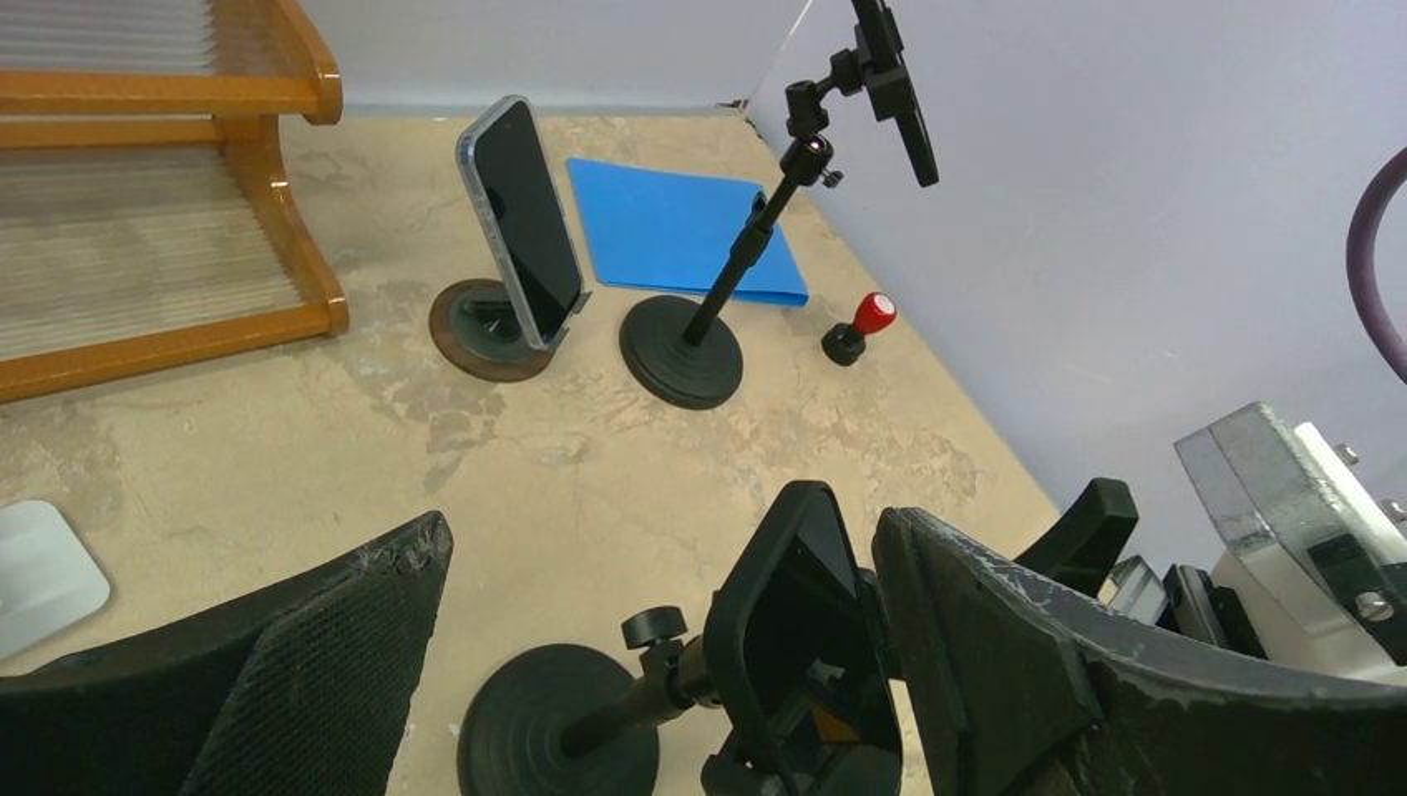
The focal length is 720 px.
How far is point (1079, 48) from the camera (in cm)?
67.2
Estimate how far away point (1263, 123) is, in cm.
59.3
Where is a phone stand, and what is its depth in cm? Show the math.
Position in the image: (477, 332)
Edges: (447, 287), (518, 381)
Size in pixels = sqrt((518 - 447)^2 + (381 - 287)^2) = 118 px
True size ≈ 9.0 cm
Depth = focal length * true size / size in pixels = 720 * 9.0 / 118 = 54.9 cm
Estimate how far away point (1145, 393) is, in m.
0.714
